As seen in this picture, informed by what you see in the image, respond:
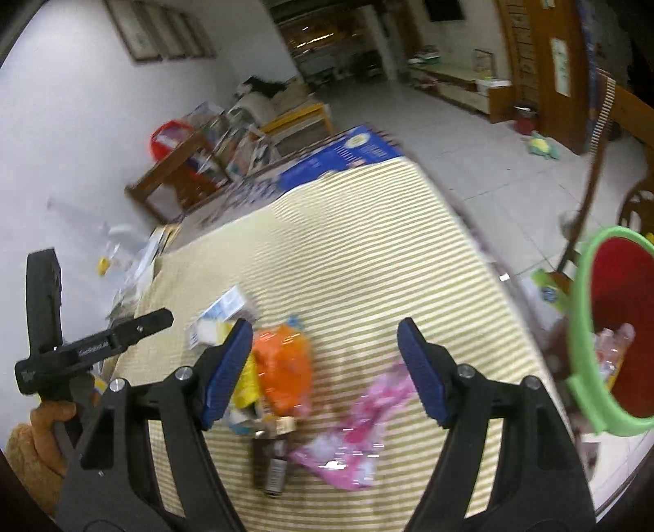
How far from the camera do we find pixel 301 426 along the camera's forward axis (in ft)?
0.72

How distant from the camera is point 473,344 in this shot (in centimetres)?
20.8

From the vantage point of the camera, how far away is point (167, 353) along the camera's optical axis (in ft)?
1.17

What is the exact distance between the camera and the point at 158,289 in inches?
19.53

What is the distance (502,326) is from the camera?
0.20 meters

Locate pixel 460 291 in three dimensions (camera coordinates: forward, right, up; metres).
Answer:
(0.251, 0.151, -0.039)

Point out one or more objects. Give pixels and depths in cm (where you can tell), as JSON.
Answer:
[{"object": "pink crinkled wrapper", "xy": [356, 434], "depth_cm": 17.5}, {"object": "small dark brown bottle", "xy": [270, 463]}, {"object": "orange plastic bag", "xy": [284, 368], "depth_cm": 22.0}]

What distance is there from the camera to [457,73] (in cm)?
195.6

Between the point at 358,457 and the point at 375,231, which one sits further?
the point at 375,231

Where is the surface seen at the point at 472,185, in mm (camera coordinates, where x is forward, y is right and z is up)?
(1362, 935, 453)

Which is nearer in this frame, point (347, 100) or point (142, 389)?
point (142, 389)

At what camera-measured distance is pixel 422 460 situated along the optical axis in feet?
0.51

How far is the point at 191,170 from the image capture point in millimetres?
943

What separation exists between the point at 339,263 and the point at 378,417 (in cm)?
21.0

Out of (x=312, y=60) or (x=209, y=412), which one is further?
(x=312, y=60)

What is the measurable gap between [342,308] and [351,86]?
505.9 cm

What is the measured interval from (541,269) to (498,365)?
108.6 centimetres

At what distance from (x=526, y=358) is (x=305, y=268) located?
1.008ft
